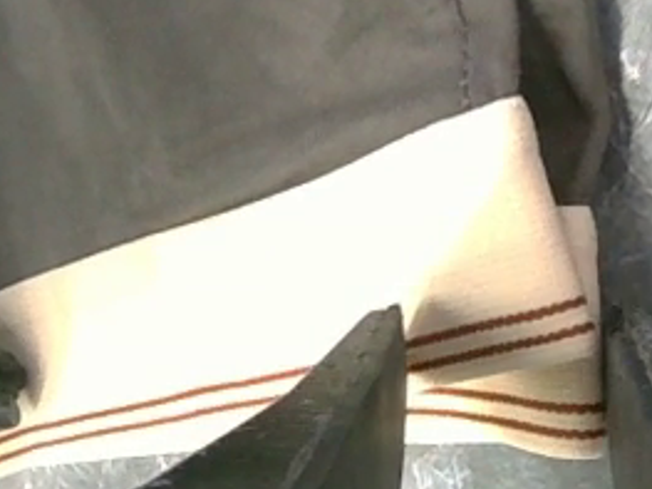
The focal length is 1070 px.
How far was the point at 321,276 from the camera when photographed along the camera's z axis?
17.5 cm

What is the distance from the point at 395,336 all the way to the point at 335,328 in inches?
1.71

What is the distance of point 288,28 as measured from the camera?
173mm

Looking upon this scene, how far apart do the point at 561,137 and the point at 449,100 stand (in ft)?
0.06

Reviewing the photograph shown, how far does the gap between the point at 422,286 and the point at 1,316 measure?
97mm

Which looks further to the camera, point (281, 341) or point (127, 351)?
point (127, 351)

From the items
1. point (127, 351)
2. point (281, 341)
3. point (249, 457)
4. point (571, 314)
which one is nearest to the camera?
point (249, 457)

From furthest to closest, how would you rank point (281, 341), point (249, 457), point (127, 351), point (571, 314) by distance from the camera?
point (127, 351) → point (281, 341) → point (571, 314) → point (249, 457)

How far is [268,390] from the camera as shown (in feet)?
0.61

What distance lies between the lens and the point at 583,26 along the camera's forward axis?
0.473ft

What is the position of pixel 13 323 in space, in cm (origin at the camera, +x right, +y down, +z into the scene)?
(-5.8, 1.5, 21.9)

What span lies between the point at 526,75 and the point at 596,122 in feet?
0.04

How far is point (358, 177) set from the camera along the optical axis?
168 millimetres

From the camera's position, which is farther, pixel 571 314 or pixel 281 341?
pixel 281 341

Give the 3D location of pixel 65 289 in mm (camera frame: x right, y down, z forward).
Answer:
(-47, 8, 211)

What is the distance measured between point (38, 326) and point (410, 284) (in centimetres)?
8.5

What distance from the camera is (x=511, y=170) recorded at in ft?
0.48

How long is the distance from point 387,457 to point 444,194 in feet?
0.16

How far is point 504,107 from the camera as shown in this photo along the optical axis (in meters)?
0.15

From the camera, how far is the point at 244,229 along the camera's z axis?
184 mm

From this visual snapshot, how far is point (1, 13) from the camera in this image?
0.21 meters

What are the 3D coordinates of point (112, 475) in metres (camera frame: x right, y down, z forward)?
(-0.040, 0.045, 0.221)
